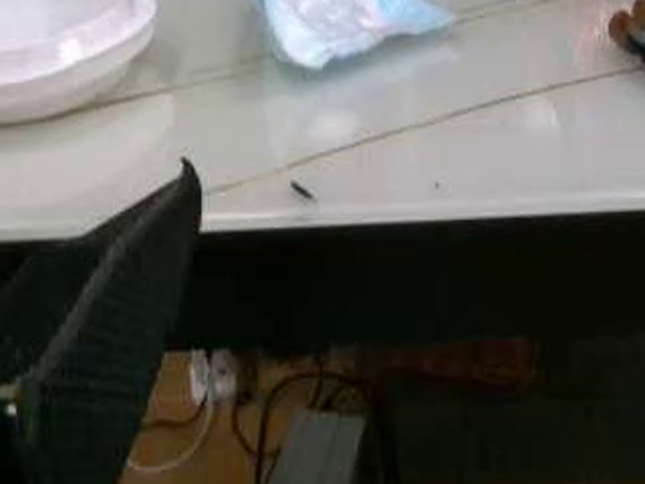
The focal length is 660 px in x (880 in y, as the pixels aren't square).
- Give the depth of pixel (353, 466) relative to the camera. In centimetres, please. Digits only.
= 108.9
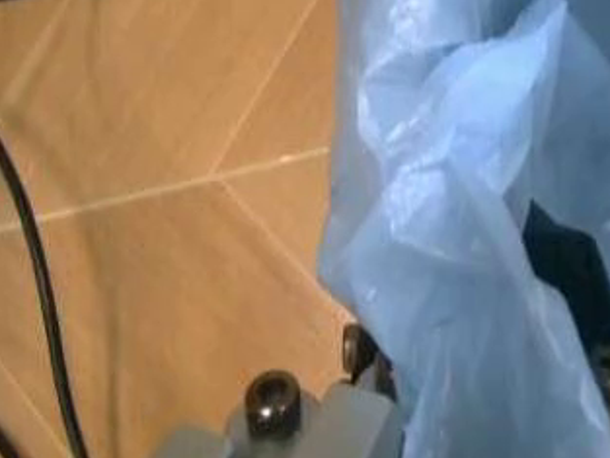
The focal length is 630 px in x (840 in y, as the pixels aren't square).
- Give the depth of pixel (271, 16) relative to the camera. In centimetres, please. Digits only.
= 35.6
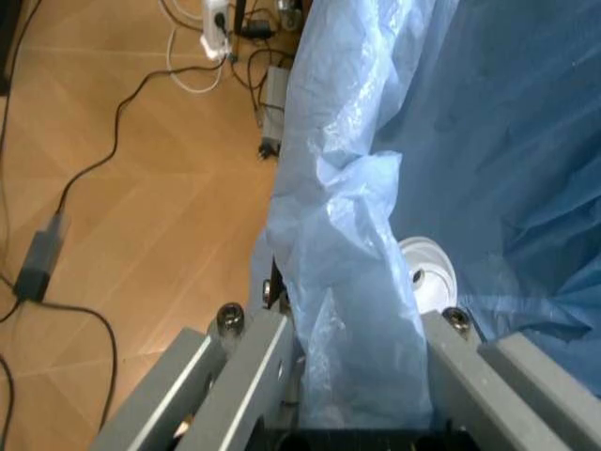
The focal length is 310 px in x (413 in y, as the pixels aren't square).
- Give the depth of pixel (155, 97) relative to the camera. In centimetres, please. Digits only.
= 100.7
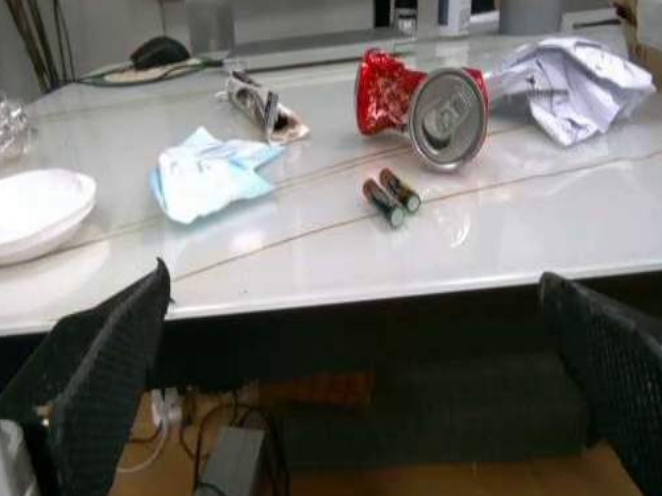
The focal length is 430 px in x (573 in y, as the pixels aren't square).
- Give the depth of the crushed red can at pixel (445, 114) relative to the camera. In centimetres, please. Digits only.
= 31.0
